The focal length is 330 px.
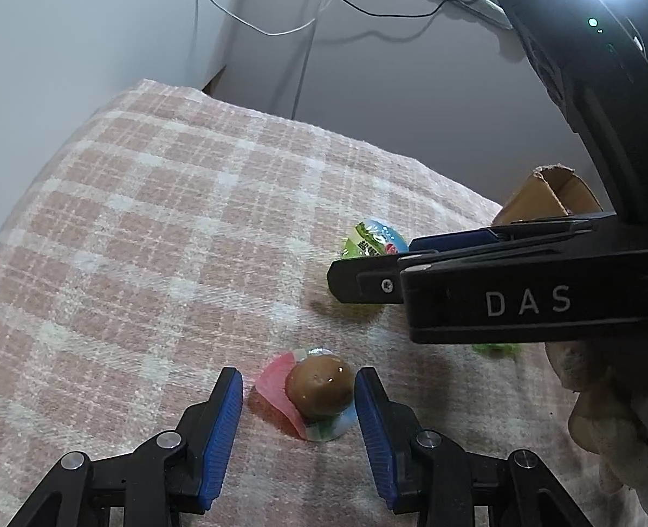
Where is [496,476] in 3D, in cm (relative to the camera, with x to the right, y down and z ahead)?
(4.5, 5.2, 6.3)

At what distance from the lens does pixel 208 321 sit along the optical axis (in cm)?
13.4

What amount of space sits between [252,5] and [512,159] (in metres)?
0.634

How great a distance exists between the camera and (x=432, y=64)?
53.2 cm

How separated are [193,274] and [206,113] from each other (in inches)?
5.30

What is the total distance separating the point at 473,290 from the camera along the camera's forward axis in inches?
2.90

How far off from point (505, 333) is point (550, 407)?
0.174 metres

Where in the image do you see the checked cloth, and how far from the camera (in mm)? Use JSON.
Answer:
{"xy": [142, 233], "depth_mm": 145}

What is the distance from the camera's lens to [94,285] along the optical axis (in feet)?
0.399

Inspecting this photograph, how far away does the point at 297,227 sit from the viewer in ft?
0.589

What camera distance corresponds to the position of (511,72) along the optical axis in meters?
0.507

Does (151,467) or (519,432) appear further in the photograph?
(519,432)

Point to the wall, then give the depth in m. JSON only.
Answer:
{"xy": [264, 65], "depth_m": 0.563}

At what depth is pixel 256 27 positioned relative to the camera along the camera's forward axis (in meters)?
0.497

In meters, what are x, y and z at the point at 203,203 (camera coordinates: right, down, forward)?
(-0.063, -0.033, 0.168)

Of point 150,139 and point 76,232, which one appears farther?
point 150,139

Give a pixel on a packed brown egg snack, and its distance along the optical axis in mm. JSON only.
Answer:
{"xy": [319, 384], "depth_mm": 118}

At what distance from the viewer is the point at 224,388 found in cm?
9.7

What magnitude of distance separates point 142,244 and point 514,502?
170mm

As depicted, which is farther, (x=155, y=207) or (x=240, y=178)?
(x=240, y=178)
